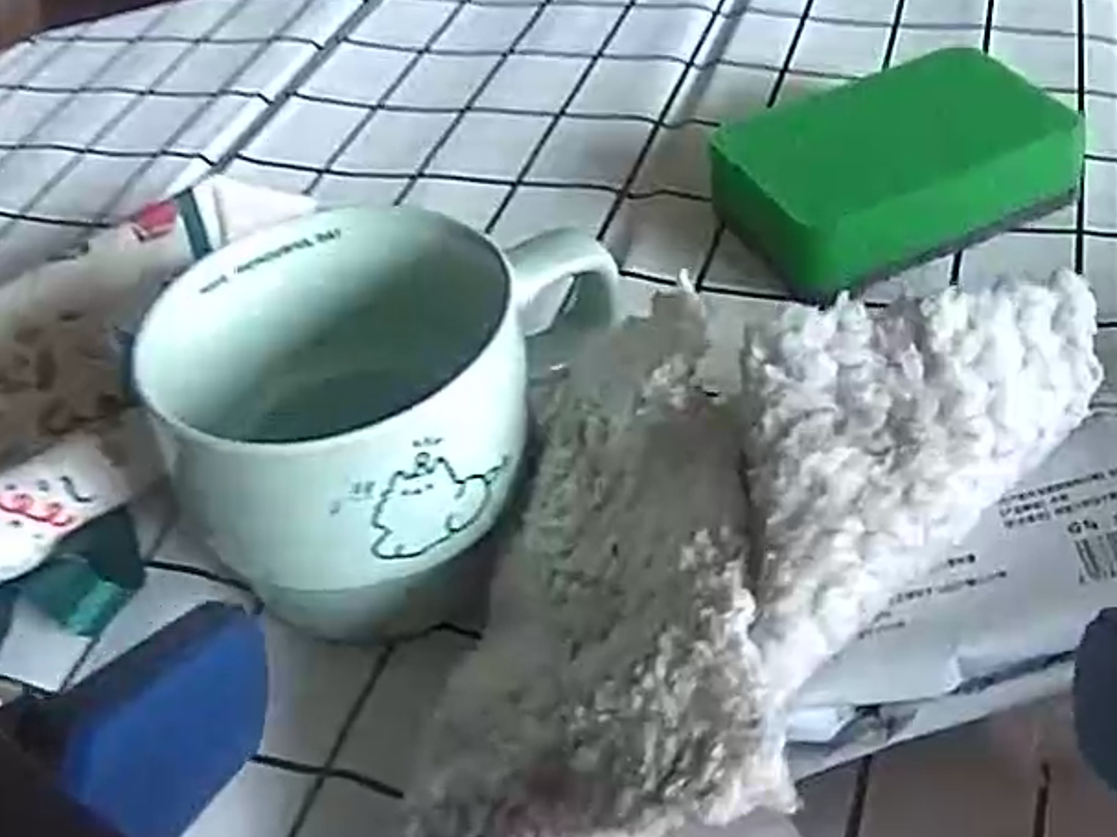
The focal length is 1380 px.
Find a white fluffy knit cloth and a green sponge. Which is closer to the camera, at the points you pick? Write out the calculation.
White fluffy knit cloth: pixel (722, 521), depth: about 24.6 cm
Green sponge: pixel (886, 171), depth: about 39.2 cm
Depths: 24.6 < 39.2
Closer to the camera: white fluffy knit cloth
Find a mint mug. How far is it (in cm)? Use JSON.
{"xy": [333, 370], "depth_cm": 32.8}
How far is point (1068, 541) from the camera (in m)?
0.248
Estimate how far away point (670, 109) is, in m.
0.487
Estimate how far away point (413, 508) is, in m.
0.265
